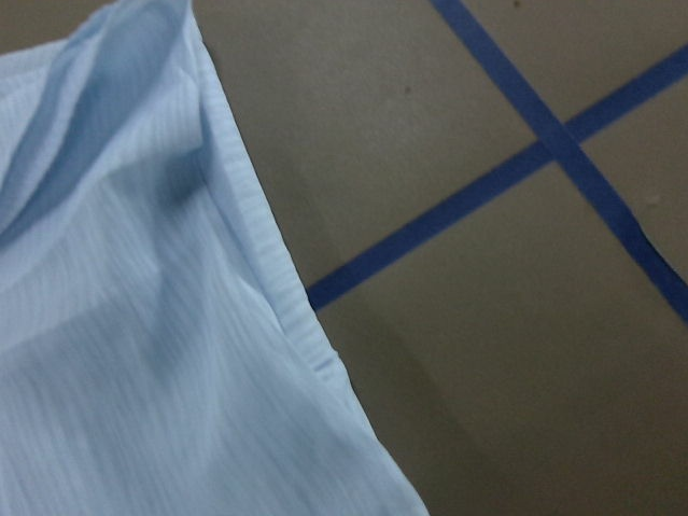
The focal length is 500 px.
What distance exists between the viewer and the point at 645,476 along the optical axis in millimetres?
162

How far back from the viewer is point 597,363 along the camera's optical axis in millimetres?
170

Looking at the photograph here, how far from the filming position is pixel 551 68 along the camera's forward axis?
0.626ft

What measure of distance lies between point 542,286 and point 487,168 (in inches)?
1.90

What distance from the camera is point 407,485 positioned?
17.2cm

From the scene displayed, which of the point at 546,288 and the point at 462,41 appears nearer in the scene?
the point at 546,288

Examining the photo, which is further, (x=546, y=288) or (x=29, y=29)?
(x=29, y=29)

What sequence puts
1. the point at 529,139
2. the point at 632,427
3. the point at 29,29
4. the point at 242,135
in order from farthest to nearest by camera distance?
the point at 29,29
the point at 242,135
the point at 529,139
the point at 632,427

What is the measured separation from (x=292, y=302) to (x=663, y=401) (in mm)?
131

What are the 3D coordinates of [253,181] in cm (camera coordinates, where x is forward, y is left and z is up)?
(20.0, 3.6, 3.1)

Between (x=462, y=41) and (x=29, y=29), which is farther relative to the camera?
(x=29, y=29)

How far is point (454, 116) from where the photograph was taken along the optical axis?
0.639 ft

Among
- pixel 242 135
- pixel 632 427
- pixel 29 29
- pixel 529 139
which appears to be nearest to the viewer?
pixel 632 427

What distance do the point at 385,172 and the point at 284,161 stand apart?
42 millimetres

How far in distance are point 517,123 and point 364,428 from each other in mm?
127

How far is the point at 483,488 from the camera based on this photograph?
6.71 inches

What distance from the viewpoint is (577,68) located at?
18.9 cm

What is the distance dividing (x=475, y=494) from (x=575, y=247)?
0.307 ft

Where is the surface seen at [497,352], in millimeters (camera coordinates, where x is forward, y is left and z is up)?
(177, -55, -34)

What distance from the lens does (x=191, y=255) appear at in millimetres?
195

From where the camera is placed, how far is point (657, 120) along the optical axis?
18.0cm

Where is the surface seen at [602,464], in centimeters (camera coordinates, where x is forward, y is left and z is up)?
(16.5, -8.6, -6.9)

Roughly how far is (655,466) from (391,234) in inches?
4.63
